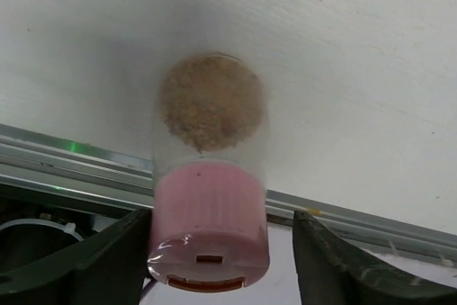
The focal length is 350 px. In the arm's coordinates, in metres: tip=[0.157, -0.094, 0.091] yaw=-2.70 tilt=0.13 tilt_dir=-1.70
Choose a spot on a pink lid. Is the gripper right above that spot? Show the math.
Pink lid: pixel (209, 220)
Where the gripper would land: (220, 217)
Gap right in the picture: about -0.003 m
Gap up in the picture: about 0.026 m
Picture right, in the arm's axes = (cos(yaw), sin(yaw)) = (cos(-2.70), sin(-2.70)) = (-0.904, -0.427)
Picture up, in the arm's axes = (-sin(yaw), cos(yaw)) = (0.427, -0.904)
Move = gap right * picture right + gap up * picture up = -0.003 * (-0.904, -0.427) + 0.026 * (0.427, -0.904) = (0.014, -0.022) m
New position = tip + move = (0.157, -0.094) + (0.014, -0.022) = (0.171, -0.116) m
Length of the move = sqrt(0.014^2 + (-0.022)^2) = 0.026 m
Lined up (within 0.02 m)? 0.026 >= 0.02, so no
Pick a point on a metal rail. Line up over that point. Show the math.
Metal rail: pixel (402, 233)
Where the gripper would land: (220, 217)
Gap right in the picture: about 0.159 m
Gap up in the picture: about -0.138 m
Picture right, in the arm's axes = (cos(yaw), sin(yaw)) = (cos(-2.70), sin(-2.70)) = (-0.904, -0.427)
Picture up, in the arm's axes = (-sin(yaw), cos(yaw)) = (0.427, -0.904)
Move = gap right * picture right + gap up * picture up = 0.159 * (-0.904, -0.427) + (-0.138) * (0.427, -0.904) = (-0.203, 0.057) m
New position = tip + move = (0.157, -0.094) + (-0.203, 0.057) = (-0.046, -0.037) m
Length of the move = sqrt((-0.203)^2 + 0.057^2) = 0.211 m
Lined up to begin with (within 0.02 m)? 0.211 >= 0.02, so no
